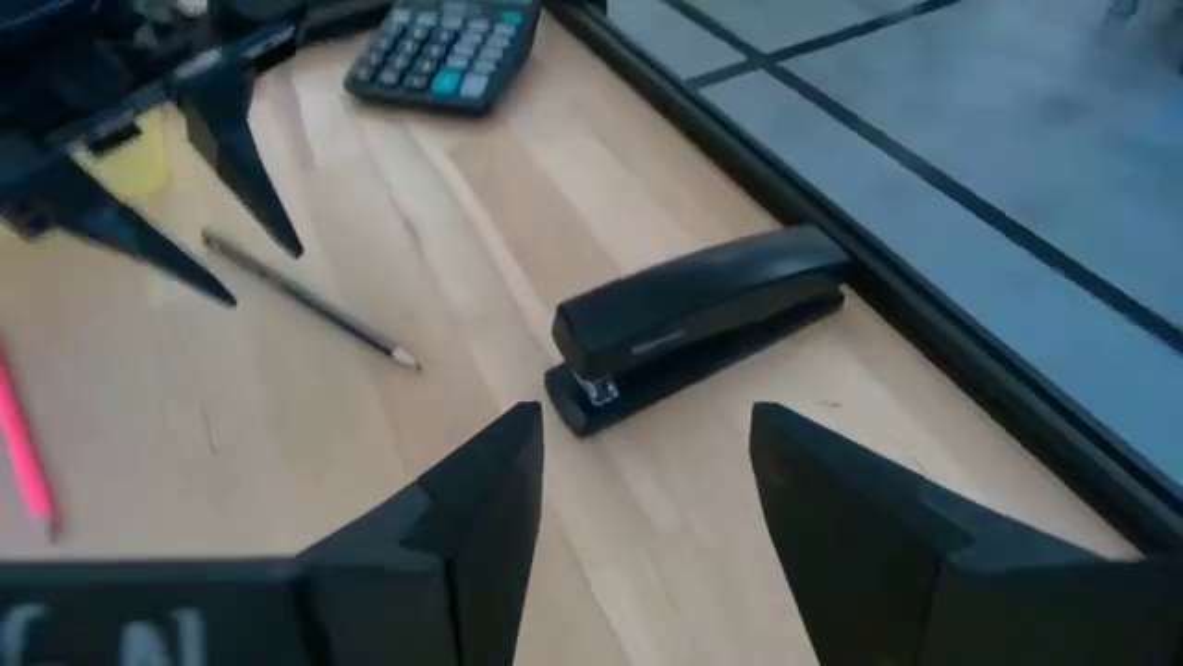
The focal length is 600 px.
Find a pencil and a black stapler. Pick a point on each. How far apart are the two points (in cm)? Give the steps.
Pencil: at (372, 339), depth ~ 29.9 cm
Black stapler: at (684, 317), depth ~ 24.3 cm
Gap across the image ~ 14.8 cm
Depth gap = 29.9 - 24.3 = 5.6 cm
Straight-line distance = sqrt(gap across the image**2 + depth gap**2) = sqrt(14.8**2 + 5.6**2) = 15.8 cm
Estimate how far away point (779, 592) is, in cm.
22.2
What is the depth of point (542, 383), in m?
0.282
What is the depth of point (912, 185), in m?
1.668
